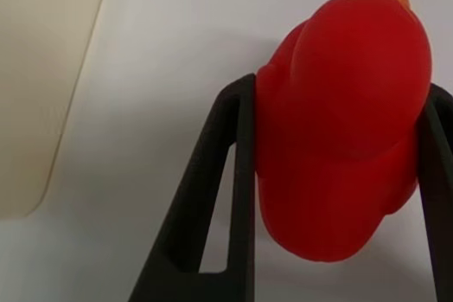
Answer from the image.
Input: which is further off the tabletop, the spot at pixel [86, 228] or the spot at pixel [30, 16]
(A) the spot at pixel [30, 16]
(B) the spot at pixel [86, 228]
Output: (A) the spot at pixel [30, 16]
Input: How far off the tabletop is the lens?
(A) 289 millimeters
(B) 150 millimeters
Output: (B) 150 millimeters
